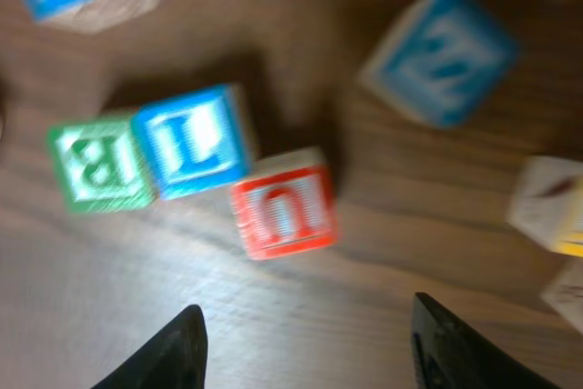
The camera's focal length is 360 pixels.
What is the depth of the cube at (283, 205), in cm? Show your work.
True size ≈ 3.6 cm
Edge pixels: (272, 156), (295, 253)
Apparent size = sqrt((295 - 272)^2 + (253 - 156)^2) = 100 px
Distance = focal length * true size / apparent size = 360 * 3.6 / 100 = 13.0 cm
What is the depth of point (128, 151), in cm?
11.6
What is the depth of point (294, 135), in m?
0.144
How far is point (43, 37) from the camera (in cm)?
13.3
